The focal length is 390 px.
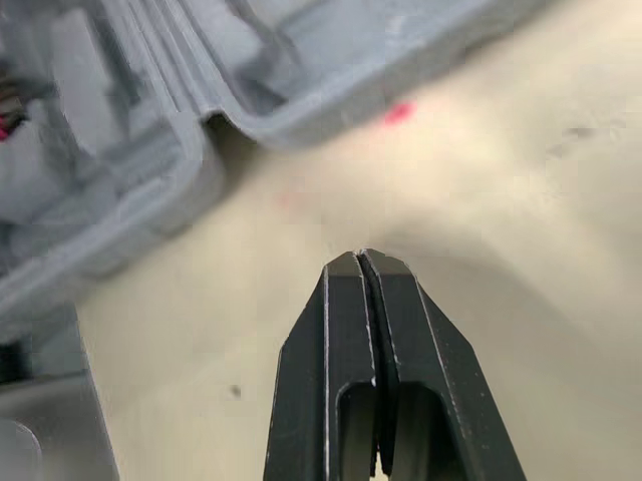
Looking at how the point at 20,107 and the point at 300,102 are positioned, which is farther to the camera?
the point at 20,107

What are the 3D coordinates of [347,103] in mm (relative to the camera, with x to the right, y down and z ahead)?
(7, -37, 106)

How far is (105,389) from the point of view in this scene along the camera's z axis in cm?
11.9

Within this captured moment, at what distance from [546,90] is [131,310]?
14.1 centimetres

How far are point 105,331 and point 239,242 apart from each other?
0.170ft

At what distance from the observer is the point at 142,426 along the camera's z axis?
11.3cm

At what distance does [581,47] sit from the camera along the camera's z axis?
0.11 metres

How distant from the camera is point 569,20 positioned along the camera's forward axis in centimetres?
11.0

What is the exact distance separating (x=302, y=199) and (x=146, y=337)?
0.209 feet

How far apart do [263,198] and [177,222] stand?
0.03 m

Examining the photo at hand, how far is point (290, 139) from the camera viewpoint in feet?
0.36

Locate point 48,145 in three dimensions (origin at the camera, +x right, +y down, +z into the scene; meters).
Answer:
(-0.096, -0.034, 0.137)

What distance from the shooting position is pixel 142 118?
0.13 m

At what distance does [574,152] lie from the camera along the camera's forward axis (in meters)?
0.10

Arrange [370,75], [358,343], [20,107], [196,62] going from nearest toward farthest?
1. [358,343]
2. [370,75]
3. [196,62]
4. [20,107]

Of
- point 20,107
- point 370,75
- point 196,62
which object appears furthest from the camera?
point 20,107

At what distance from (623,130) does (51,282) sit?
0.533 feet

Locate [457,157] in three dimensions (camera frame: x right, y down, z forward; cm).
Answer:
(3.9, -2.4, 11.3)

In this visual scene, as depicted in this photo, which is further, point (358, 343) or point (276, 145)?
point (276, 145)

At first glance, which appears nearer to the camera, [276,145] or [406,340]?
[406,340]

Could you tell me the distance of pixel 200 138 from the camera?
11.1cm

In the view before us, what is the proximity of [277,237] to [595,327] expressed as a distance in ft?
0.28

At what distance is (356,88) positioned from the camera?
10.2 cm
